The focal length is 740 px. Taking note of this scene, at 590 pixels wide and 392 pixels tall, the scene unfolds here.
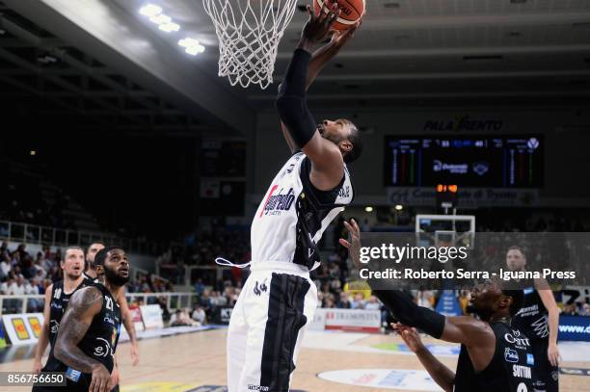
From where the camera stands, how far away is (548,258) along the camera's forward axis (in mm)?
23969

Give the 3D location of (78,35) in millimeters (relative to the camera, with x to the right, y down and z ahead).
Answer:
(-5308, -3949, 18094)

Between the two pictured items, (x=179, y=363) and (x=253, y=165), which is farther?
(x=253, y=165)

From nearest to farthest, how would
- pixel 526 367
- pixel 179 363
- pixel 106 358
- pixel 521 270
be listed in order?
pixel 526 367, pixel 106 358, pixel 521 270, pixel 179 363

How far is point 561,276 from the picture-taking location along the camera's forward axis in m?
22.8

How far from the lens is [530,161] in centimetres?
2792

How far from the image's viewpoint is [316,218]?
150 inches

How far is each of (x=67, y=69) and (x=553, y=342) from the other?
2094 cm

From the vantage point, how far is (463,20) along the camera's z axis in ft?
65.1

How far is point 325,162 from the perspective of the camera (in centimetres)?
340

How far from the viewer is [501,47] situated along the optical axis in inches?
883

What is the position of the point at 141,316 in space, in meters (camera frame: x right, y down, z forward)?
(-4.04, 3.16, 19.36)

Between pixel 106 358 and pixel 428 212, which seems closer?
pixel 106 358

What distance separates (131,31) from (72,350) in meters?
17.0

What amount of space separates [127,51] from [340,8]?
16.8 metres

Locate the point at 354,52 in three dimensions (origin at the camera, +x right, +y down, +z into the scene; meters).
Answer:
(1.85, -4.49, 23.05)

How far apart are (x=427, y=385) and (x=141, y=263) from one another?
2129 cm

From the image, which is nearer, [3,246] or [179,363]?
[179,363]

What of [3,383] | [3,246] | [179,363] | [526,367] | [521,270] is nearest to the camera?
[526,367]

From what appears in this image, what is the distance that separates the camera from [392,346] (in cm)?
1670

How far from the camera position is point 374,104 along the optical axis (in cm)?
3111

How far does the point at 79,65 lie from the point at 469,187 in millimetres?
14532

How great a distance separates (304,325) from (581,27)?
19151 millimetres
